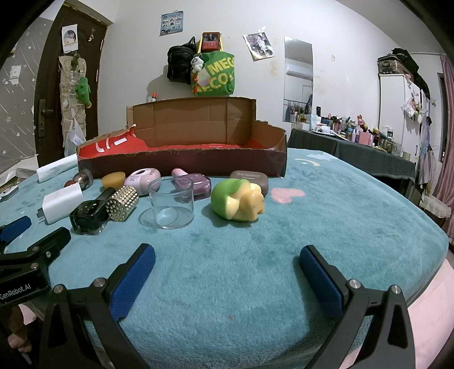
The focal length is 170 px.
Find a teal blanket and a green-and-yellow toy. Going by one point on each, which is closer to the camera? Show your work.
Teal blanket: at (226, 296), depth ≈ 8.3 cm
Green-and-yellow toy: at (237, 199), depth ≈ 14.0 cm
Depths: 8.3 < 14.0
Closer to the camera: teal blanket
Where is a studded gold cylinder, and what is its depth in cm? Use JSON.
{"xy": [122, 203], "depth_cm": 13.5}
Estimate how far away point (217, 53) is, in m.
0.972
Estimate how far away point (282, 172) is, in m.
0.255
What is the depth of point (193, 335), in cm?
6.1
